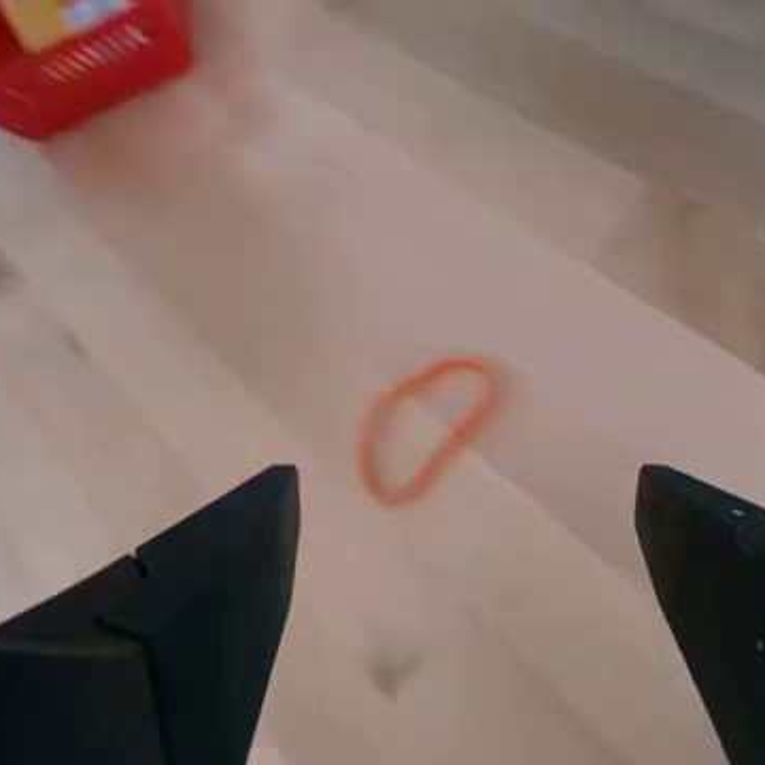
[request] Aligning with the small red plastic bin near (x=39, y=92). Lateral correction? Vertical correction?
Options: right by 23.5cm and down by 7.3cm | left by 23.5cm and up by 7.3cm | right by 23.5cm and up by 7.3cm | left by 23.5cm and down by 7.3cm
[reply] left by 23.5cm and up by 7.3cm
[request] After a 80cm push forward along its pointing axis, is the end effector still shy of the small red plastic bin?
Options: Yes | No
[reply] No
